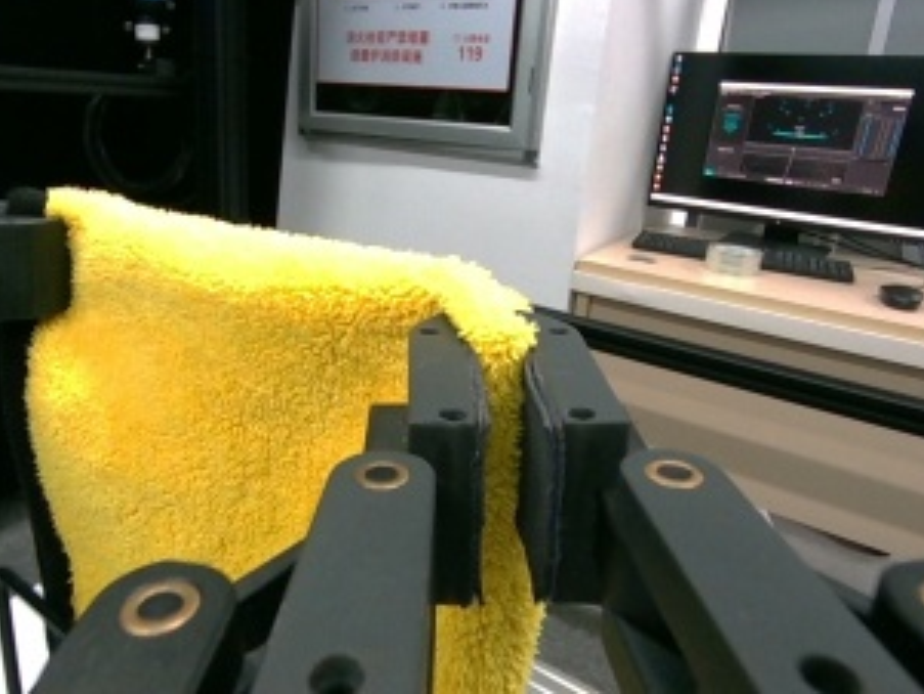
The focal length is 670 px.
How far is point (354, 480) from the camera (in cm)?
6.8
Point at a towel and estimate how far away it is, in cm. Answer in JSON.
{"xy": [219, 360], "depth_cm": 14.6}
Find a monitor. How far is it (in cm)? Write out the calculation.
Pixel: (818, 142)
Edges: (822, 229), (825, 57)
Size in pixels = sqrt((825 - 822)^2 + (229 - 57)^2) = 172 px
Real size: about 35.3 cm
Distance from the camera = focal length * real size / size in pixels = 670 * 35.3 / 172 = 137.5 cm
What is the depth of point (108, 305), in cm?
16.3
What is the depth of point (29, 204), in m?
0.16
